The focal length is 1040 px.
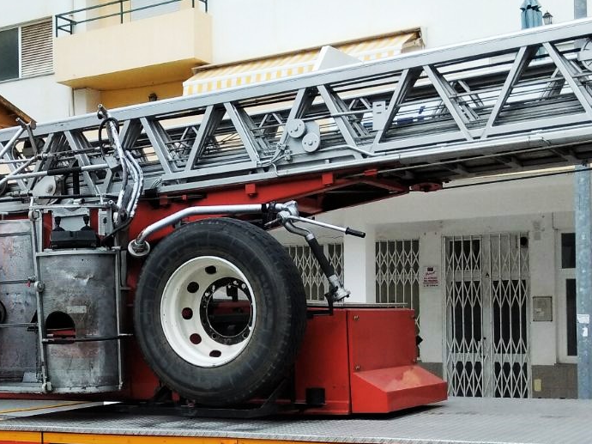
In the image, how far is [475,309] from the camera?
17161mm

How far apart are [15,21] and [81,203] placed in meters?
16.3

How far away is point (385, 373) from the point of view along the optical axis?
6.15 metres

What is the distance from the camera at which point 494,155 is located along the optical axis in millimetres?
5708

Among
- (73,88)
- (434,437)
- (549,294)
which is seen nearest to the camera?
(434,437)

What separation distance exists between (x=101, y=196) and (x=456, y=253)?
11.6m

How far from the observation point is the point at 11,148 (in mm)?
6800

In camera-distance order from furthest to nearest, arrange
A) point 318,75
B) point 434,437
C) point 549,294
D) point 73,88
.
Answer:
point 73,88 → point 549,294 → point 318,75 → point 434,437

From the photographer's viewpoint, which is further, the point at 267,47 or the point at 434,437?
the point at 267,47

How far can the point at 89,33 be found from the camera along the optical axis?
749 inches

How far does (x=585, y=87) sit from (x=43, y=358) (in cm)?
332

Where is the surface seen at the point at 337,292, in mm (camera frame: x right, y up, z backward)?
(230, -400, -5953)

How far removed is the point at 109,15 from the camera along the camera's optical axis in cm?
2004

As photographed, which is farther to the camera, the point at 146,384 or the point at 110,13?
the point at 110,13

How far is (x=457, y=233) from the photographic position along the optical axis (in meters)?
17.1

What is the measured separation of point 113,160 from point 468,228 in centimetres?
1090

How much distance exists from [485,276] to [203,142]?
1161 cm

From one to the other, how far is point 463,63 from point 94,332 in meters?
2.53

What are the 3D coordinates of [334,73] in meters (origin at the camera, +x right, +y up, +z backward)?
(0.20, 0.80, -5.79)

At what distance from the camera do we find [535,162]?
589 cm

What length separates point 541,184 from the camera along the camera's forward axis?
45.5ft

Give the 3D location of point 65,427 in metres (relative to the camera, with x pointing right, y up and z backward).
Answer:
(-1.32, -1.18, -5.85)

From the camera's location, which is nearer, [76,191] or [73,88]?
[76,191]
